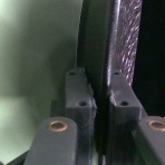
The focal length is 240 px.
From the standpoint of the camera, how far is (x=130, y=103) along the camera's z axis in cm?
8.1

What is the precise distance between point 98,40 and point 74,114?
3.2 centimetres

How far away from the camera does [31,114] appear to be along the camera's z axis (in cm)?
12.4

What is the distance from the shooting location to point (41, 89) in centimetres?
13.3

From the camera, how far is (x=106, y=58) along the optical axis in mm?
91

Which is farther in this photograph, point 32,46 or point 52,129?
point 32,46

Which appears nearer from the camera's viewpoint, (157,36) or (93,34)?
(93,34)

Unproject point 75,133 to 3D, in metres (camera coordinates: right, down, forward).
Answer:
(-0.002, 0.014, 0.069)

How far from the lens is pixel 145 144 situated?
6.6 cm

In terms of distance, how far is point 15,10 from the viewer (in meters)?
0.101

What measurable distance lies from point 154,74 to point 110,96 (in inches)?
42.77

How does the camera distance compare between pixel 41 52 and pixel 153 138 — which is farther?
pixel 41 52

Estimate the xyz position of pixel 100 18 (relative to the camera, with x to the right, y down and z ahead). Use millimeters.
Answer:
(7, -25, 94)

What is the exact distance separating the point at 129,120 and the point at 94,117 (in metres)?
0.012

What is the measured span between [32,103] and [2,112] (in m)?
0.026

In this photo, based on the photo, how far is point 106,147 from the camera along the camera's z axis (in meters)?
0.086

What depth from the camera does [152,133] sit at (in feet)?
0.228

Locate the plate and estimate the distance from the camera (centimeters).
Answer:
(115,20), 8.8 centimeters
